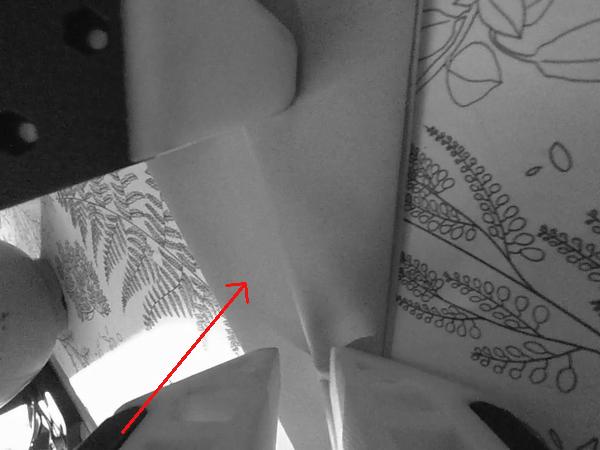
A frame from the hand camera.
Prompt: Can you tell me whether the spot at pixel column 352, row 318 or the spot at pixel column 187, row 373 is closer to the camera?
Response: Looks like the spot at pixel column 352, row 318.

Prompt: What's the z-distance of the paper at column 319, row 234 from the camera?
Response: Somewhere near 0.085 metres.

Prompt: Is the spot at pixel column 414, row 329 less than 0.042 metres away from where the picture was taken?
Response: No

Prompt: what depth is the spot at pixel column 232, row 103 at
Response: Roughly 0.065 metres.

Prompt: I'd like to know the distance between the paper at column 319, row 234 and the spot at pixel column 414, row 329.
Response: That's roughly 0.029 metres.

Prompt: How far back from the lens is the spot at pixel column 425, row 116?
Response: Approximately 0.067 metres.

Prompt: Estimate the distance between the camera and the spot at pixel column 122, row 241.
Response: The spot at pixel column 122, row 241 sits about 0.162 metres away.

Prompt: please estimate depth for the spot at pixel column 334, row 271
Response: Looks like 0.085 metres.

